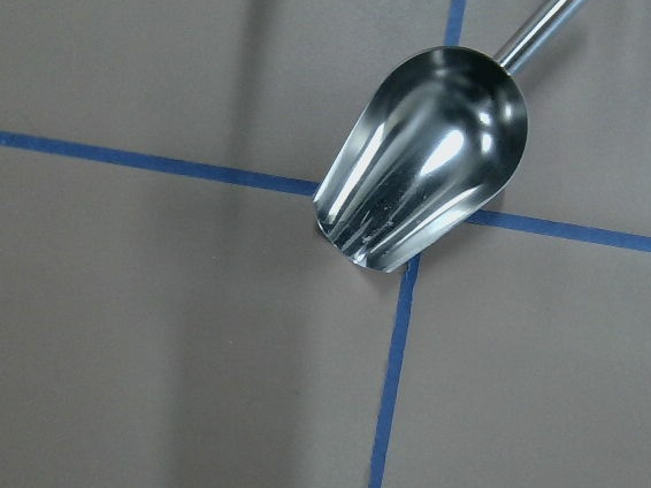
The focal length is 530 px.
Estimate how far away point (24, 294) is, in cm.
36.4
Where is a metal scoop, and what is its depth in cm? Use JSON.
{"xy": [433, 147], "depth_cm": 34.0}
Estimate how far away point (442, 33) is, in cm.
36.0
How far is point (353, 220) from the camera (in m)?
0.35
